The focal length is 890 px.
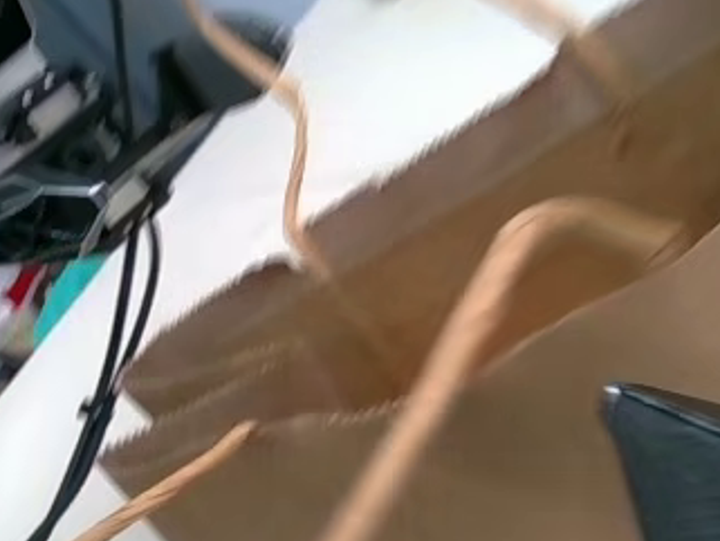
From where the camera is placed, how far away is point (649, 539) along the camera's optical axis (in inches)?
3.89

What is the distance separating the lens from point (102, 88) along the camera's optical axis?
0.936 ft

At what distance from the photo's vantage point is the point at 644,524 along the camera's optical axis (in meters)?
0.100

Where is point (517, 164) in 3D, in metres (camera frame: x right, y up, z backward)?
(0.034, 0.024, -0.209)

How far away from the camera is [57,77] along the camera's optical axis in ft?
0.935

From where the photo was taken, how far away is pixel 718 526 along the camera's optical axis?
83 millimetres

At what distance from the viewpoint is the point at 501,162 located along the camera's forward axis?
212 mm

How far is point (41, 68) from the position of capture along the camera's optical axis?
280 mm

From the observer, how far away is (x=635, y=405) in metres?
0.101

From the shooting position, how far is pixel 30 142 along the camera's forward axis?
28.7cm

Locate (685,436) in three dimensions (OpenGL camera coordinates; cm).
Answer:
(3.1, -1.6, -9.0)
